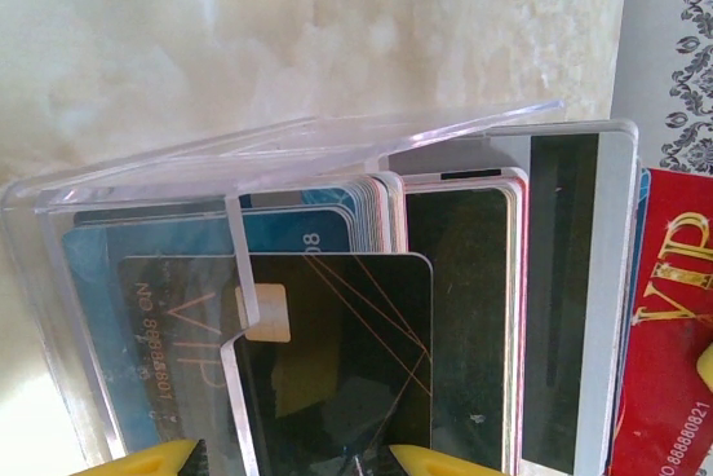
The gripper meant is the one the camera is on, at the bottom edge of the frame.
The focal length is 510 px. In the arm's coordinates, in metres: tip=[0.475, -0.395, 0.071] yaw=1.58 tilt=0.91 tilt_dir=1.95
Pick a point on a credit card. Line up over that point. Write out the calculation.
Credit card: pixel (339, 389)
Spot straight below the gripper: (292, 465)
Offset right in the picture ≈ 0.003 m
Offset up in the picture ≈ 0.016 m
Picture right, in the arm's axes = (cos(yaw), sin(yaw)) = (cos(1.58), sin(1.58)) = (-0.009, 1.000)
Picture up, in the arm's axes = (-sin(yaw), cos(yaw)) = (-1.000, -0.009)
Move = offset right × picture right + offset up × picture up = 0.003 × (-0.009, 1.000) + 0.016 × (-1.000, -0.009) = (-0.016, 0.003) m
Target = tip + move = (0.475, -0.395) + (-0.016, 0.003) = (0.459, -0.392) m
Distance to move = √((-0.016)² + 0.003²) = 0.016 m
Lined up before moving (within 0.02 m)? 0.016 < 0.02, so yes
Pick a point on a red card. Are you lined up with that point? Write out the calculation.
Red card: pixel (665, 413)
Spot straight below the gripper: (292, 465)
Offset right in the picture ≈ 0.088 m
Offset up in the picture ≈ -0.005 m, ignoring height (the point only appears above the landing spot because of the viewpoint)
Picture right, in the arm's axes = (cos(yaw), sin(yaw)) = (cos(1.58), sin(1.58)) = (-0.009, 1.000)
Picture up, in the arm's axes = (-sin(yaw), cos(yaw)) = (-1.000, -0.009)
Move = offset right × picture right + offset up × picture up = 0.088 × (-0.009, 1.000) + (-0.005) × (-1.000, -0.009) = (0.004, 0.088) m
Target = tip + move = (0.475, -0.395) + (0.004, 0.088) = (0.479, -0.307) m
Distance to move = √(0.004² + 0.088²) = 0.088 m
Lined up (within 0.02 m)? 0.088 ≥ 0.02, so no
